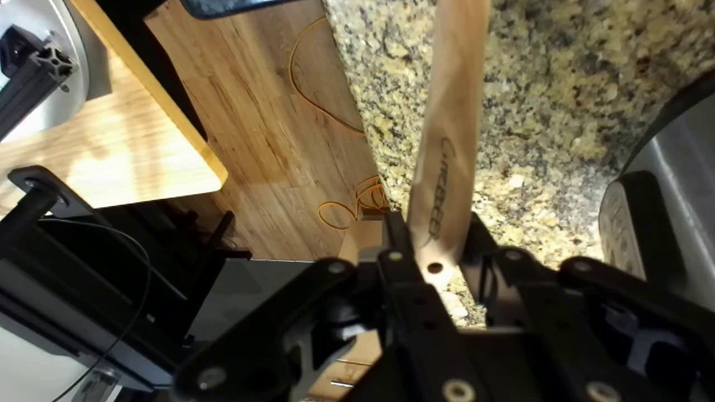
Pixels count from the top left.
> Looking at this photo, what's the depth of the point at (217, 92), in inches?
61.8 inches
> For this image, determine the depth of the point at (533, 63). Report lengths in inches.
11.7 inches
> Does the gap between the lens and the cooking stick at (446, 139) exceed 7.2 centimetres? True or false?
true
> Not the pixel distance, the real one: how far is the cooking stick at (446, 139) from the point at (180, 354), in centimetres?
212.9 centimetres
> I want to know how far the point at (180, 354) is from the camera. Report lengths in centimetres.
193.0 centimetres
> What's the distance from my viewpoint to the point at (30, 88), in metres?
0.340 metres
